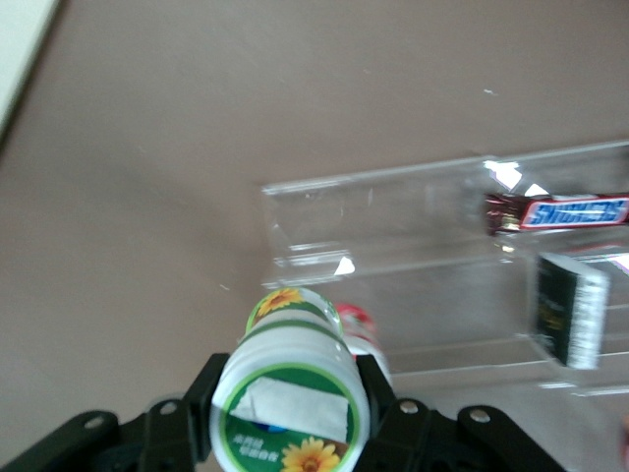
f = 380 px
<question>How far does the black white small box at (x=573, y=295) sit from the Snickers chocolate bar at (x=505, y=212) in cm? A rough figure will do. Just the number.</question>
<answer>11</answer>
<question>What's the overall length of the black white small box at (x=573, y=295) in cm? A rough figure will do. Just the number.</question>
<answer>8</answer>
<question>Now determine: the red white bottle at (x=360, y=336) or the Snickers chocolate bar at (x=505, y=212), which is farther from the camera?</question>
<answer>Snickers chocolate bar</answer>
